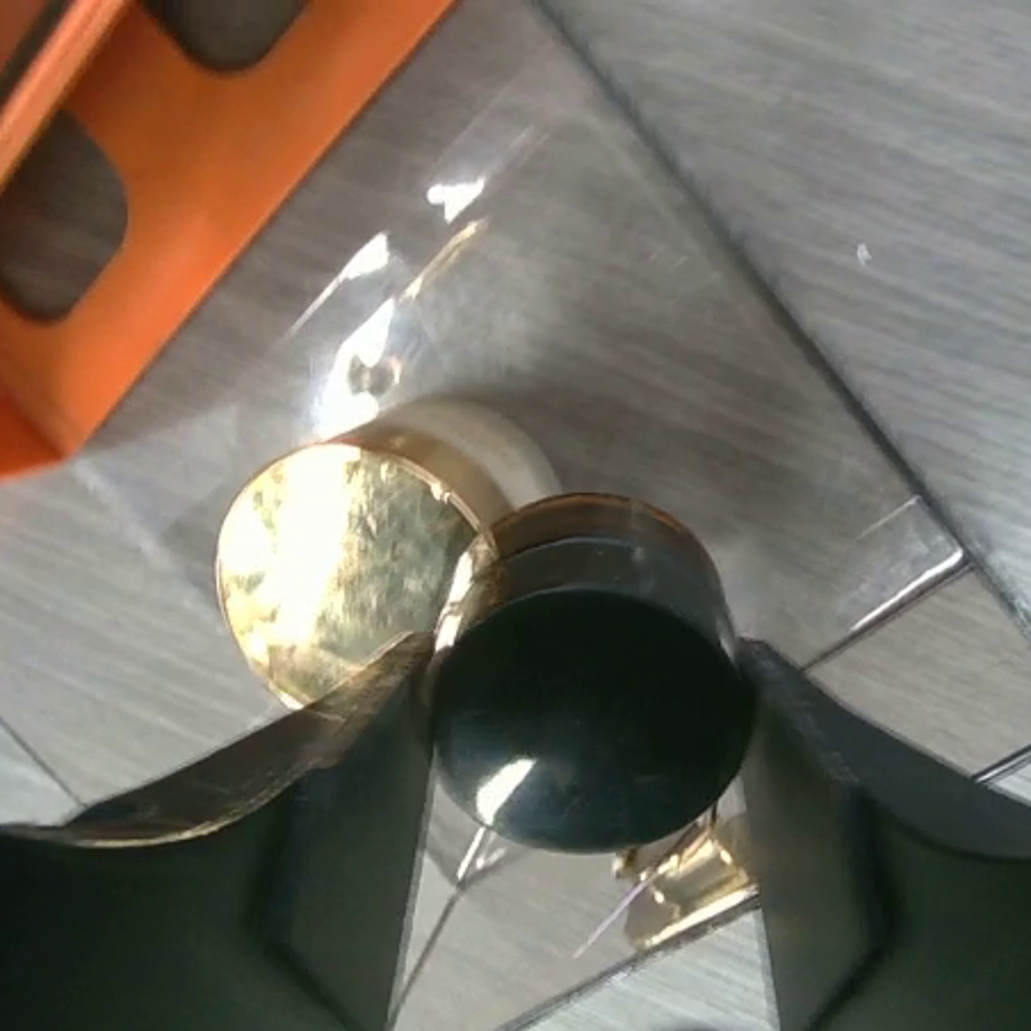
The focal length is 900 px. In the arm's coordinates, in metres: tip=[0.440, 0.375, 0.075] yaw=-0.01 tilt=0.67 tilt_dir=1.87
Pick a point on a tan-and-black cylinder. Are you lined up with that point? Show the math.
Tan-and-black cylinder: at (591, 712)
Going straight down, the gripper lands at: (584, 654)
Gap right in the picture: about 0.008 m
Gap up in the picture: about 0.002 m
Picture right, in the arm's axes = (cos(yaw), sin(yaw)) = (cos(-0.01), sin(-0.01)) = (1.000, -0.010)
Picture up, in the arm's axes = (-sin(yaw), cos(yaw)) = (0.010, 1.000)
Move = gap right * picture right + gap up * picture up = 0.008 * (1.000, -0.010) + 0.002 * (0.010, 1.000) = (0.008, 0.002) m
New position = tip + move = (0.440, 0.375) + (0.008, 0.002) = (0.448, 0.377) m
Length of the move = sqrt(0.008^2 + 0.002^2) = 0.008 m
Lined up (within 0.02 m)? 0.008 < 0.02, so yes
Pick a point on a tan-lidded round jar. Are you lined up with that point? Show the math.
Tan-lidded round jar: at (343, 566)
Going straight down, the gripper lands at: (584, 654)
Gap right in the picture: about -0.043 m
Gap up in the picture: about 0.013 m
Picture right, in the arm's axes = (cos(yaw), sin(yaw)) = (cos(-0.01), sin(-0.01)) = (1.000, -0.010)
Picture up, in the arm's axes = (-sin(yaw), cos(yaw)) = (0.010, 1.000)
Move = gap right * picture right + gap up * picture up = -0.043 * (1.000, -0.010) + 0.013 * (0.010, 1.000) = (-0.043, 0.013) m
New position = tip + move = (0.440, 0.375) + (-0.043, 0.013) = (0.397, 0.388) m
Length of the move = sqrt((-0.043)^2 + 0.013^2) = 0.045 m
Lined up (within 0.02 m)? 0.045 >= 0.02, so no
